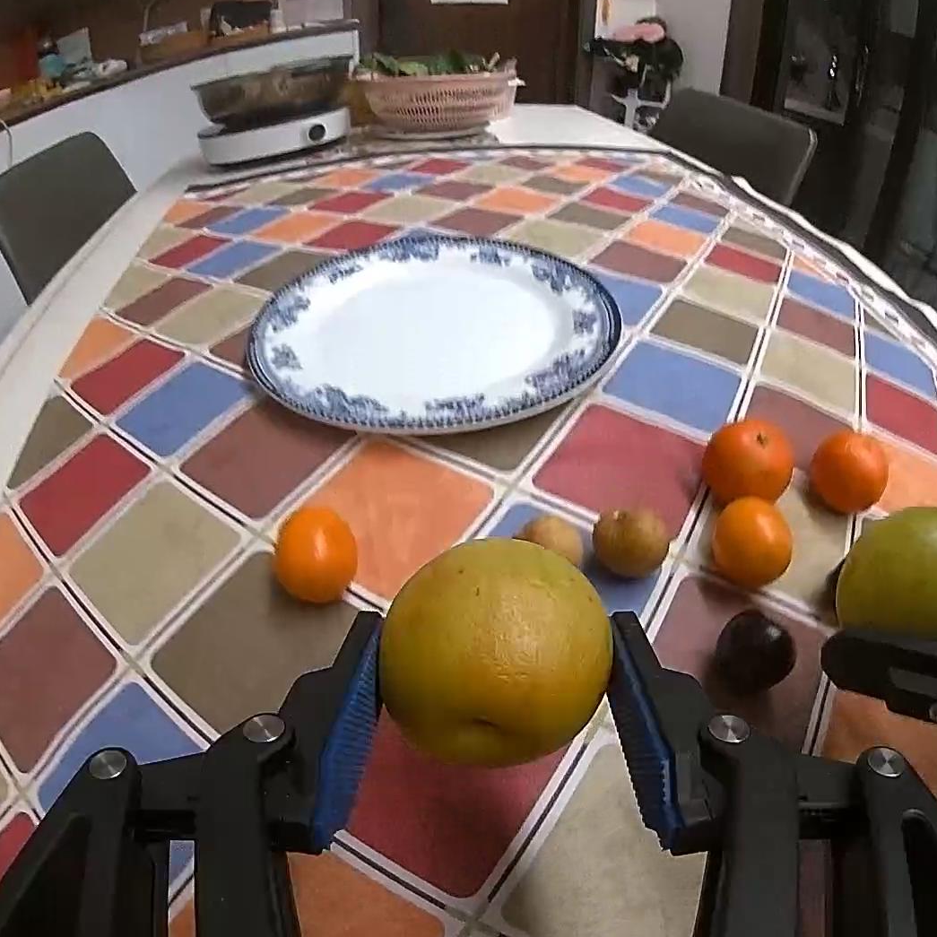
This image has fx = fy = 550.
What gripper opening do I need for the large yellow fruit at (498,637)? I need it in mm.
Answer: roughly 45 millimeters
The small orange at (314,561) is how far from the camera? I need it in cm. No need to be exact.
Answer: roughly 18 centimeters
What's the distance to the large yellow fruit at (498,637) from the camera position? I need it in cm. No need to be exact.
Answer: roughly 9 centimeters
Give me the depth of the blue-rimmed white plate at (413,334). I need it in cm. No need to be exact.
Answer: roughly 31 centimeters
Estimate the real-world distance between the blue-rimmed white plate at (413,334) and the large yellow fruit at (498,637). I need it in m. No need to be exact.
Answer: roughly 0.25 meters
